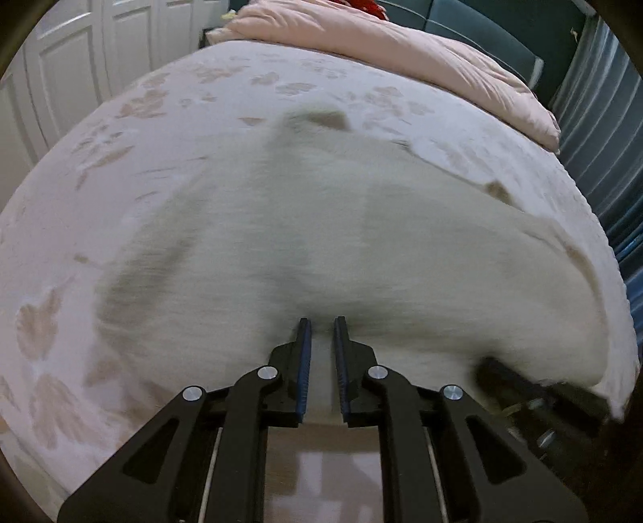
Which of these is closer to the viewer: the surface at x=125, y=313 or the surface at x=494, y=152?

surface at x=125, y=313

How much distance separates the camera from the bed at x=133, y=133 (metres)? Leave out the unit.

0.198

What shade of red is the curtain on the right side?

It isn't red; it's blue-grey.

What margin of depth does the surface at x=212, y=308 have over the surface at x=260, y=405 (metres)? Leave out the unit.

0.063

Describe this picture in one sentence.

A black two-jawed gripper reaches over a bed where a rumpled, pale cloth lies on a patterned sheet, with a folded pink cover at the far end.

